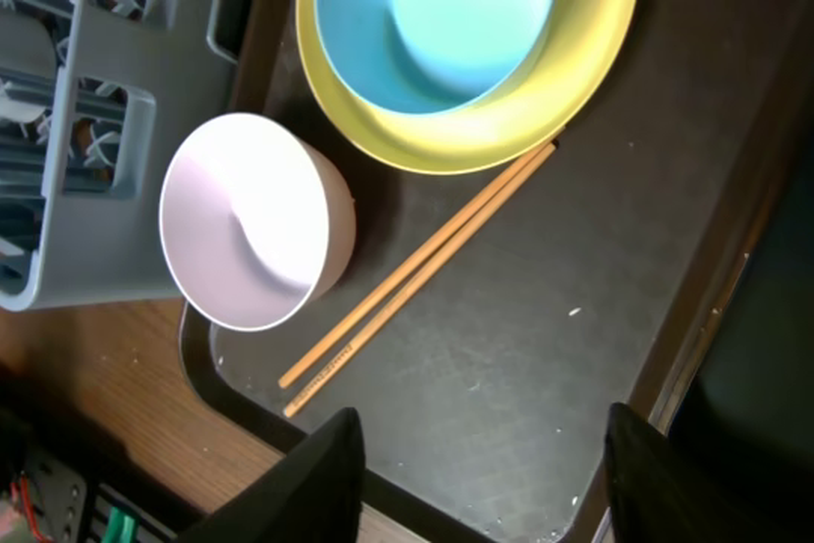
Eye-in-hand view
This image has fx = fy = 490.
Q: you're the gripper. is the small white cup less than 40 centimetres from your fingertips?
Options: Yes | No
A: Yes
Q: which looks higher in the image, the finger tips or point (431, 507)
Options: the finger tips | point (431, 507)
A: the finger tips
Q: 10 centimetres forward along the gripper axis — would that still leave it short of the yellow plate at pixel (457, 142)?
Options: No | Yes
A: Yes
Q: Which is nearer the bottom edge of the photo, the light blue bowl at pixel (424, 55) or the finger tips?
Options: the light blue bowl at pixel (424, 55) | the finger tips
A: the finger tips
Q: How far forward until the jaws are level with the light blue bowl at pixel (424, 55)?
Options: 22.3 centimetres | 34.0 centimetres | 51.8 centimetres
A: 22.3 centimetres
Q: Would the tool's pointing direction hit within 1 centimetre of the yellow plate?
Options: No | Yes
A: No
